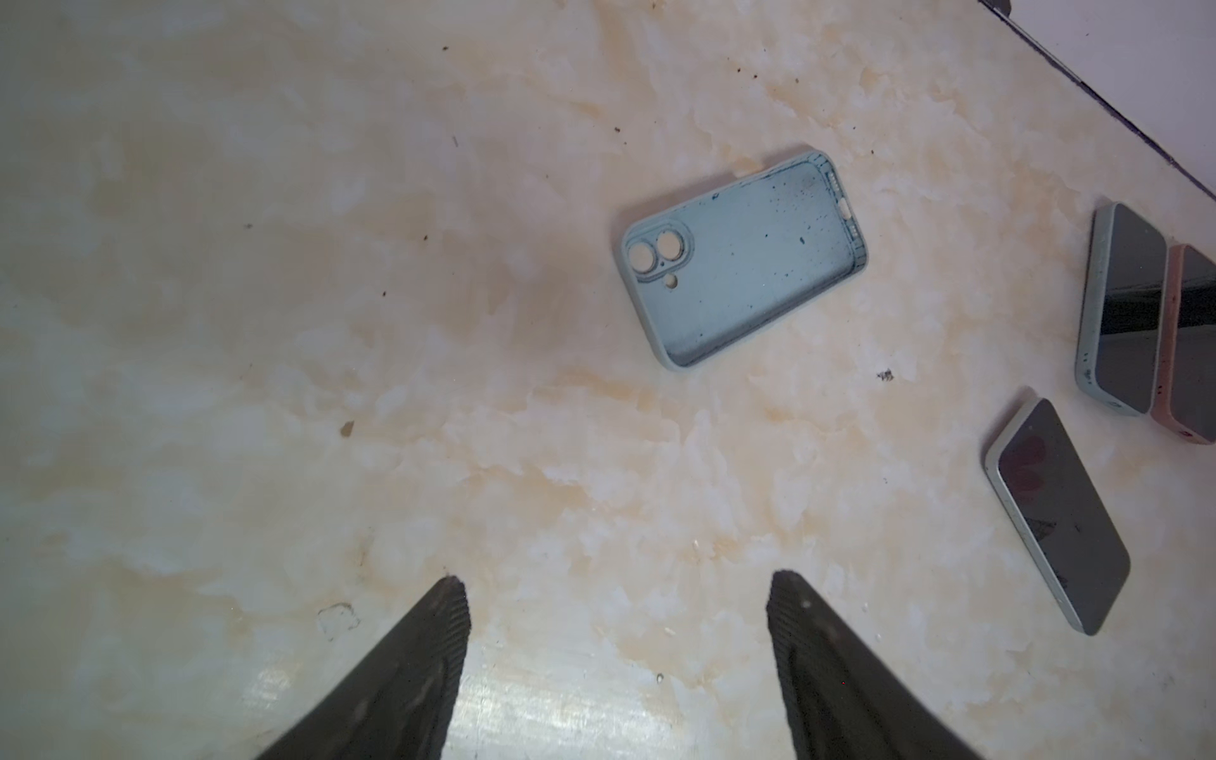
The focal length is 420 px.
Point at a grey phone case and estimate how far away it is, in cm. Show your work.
Position in the image: (770, 233)
Endpoints: (714, 190), (770, 323)
Size in the image = √((770 − 714)² + (323 − 190)²) = 144 px
Physical size ≈ 7.5 cm
Depth = focal length × physical size / size in the image = 420 × 7.5 / 144 = 21.9 cm
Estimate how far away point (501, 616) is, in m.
0.184
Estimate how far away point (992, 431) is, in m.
0.284
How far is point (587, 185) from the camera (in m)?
0.214
